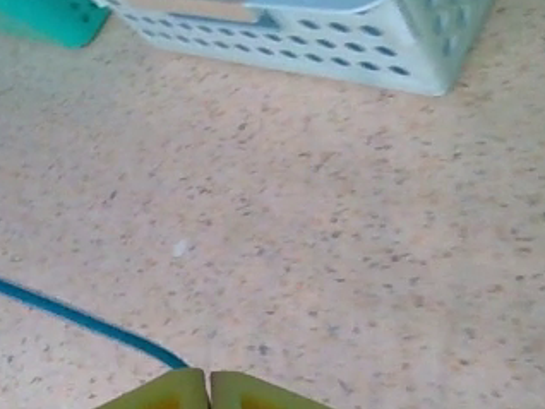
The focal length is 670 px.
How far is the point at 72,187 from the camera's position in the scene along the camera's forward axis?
0.39 meters

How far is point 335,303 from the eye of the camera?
0.28 m

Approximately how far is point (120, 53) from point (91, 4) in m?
0.04

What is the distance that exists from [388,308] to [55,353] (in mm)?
177

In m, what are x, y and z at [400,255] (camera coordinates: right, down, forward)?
(0.051, 0.020, 0.279)

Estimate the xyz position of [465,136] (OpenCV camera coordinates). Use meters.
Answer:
(0.080, -0.029, 0.287)

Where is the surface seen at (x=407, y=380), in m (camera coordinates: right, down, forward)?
(0.049, 0.065, 0.258)

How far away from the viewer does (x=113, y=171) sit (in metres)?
0.38

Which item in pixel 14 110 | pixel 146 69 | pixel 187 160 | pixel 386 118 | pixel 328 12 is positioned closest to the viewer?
pixel 328 12

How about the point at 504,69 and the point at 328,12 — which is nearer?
the point at 328,12

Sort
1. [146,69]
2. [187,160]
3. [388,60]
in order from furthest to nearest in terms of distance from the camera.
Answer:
[146,69] > [187,160] > [388,60]

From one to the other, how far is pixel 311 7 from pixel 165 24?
0.437ft

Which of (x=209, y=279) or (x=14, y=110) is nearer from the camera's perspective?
(x=209, y=279)

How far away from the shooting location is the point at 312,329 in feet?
0.93

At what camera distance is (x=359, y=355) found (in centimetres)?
27.0

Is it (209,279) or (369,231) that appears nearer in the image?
(369,231)

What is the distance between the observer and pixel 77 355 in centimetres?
33.6

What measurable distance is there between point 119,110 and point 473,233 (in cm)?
22.7

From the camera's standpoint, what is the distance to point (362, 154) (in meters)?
0.31

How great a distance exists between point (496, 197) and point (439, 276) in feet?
0.12

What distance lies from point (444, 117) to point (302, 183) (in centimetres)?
6.9

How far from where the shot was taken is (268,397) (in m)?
0.08

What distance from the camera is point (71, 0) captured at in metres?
0.41
